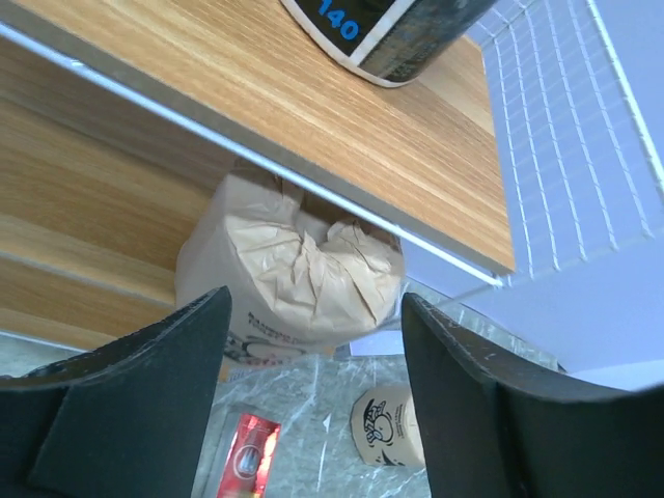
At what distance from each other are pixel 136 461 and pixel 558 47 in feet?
0.94

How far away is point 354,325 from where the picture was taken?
18.8cm

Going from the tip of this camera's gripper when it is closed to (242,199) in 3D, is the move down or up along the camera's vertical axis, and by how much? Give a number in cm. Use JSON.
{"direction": "up", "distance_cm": 4.1}

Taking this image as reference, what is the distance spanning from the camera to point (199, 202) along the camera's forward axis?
30.2 centimetres

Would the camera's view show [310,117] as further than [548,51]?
No

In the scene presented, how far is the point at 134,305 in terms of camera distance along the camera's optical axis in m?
0.47

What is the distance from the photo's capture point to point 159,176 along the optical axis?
293mm

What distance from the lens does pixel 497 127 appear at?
0.840ft

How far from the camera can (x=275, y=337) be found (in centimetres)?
19.5

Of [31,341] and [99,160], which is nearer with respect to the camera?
[99,160]

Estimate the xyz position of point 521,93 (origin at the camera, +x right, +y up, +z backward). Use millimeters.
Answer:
(119, 98, -251)

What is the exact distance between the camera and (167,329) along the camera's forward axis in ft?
0.34

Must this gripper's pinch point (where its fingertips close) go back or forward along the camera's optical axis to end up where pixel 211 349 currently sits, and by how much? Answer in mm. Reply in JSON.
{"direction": "back", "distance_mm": 22}

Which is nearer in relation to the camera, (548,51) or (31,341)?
(548,51)

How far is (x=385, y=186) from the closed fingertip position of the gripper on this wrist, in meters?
0.06

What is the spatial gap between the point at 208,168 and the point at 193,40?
18.6 centimetres

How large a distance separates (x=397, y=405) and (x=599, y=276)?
0.41m

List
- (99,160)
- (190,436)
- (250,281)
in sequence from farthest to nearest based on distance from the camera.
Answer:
(99,160), (250,281), (190,436)

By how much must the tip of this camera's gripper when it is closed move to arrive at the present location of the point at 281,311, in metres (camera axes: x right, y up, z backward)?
(-0.015, -0.008, -0.025)

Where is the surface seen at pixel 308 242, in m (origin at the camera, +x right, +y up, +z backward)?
(-0.010, 0.004, -0.184)

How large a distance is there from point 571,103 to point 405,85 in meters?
0.09

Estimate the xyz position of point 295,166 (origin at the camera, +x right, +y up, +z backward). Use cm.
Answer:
(-1.3, 3.2, -15.1)

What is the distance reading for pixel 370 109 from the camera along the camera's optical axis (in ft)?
0.60

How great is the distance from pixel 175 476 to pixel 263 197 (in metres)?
0.12

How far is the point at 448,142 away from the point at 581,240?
0.260 feet

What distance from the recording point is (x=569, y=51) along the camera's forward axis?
23.0 centimetres

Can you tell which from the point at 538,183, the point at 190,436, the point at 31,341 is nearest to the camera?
the point at 190,436
